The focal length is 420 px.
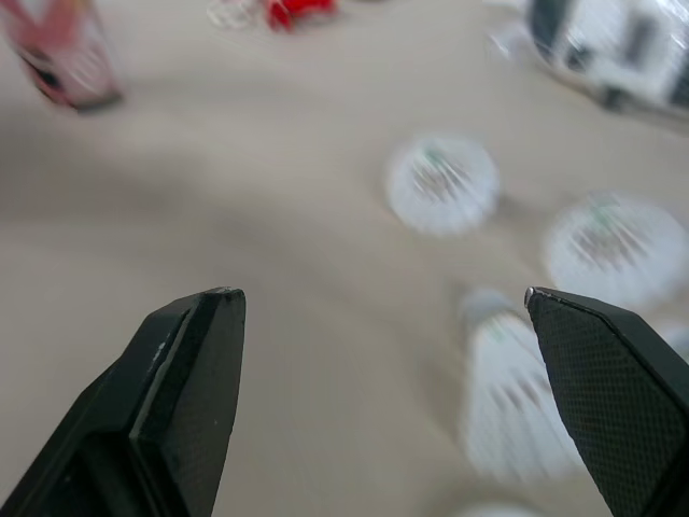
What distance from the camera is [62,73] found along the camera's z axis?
0.322 m

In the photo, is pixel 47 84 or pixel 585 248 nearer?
pixel 585 248

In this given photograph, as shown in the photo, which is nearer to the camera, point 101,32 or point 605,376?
point 605,376

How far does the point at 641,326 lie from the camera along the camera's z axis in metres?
0.072

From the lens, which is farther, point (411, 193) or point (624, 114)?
point (624, 114)

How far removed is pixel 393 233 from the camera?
0.247 metres

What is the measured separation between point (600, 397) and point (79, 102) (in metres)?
0.405

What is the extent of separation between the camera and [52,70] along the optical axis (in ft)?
1.048

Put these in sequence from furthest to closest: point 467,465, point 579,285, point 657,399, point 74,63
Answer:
point 74,63
point 579,285
point 467,465
point 657,399

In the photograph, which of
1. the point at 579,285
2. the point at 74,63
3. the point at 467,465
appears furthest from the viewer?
the point at 74,63

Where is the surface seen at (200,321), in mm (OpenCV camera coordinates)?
(-26, 11, 74)

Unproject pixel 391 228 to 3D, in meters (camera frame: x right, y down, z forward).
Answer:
(0.026, -0.018, 0.249)

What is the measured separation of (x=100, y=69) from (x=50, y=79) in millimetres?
37

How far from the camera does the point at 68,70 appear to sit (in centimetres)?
32.2

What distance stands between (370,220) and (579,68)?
0.937ft

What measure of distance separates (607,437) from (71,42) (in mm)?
398

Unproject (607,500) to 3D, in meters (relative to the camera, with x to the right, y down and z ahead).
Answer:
(0.044, 0.041, 0.071)

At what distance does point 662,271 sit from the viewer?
7.64 inches

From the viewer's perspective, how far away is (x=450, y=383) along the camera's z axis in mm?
179

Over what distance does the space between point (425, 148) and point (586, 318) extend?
0.200 metres

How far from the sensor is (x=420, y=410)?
17.1cm

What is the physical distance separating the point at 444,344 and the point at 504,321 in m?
0.034

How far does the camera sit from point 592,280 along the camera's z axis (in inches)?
8.53
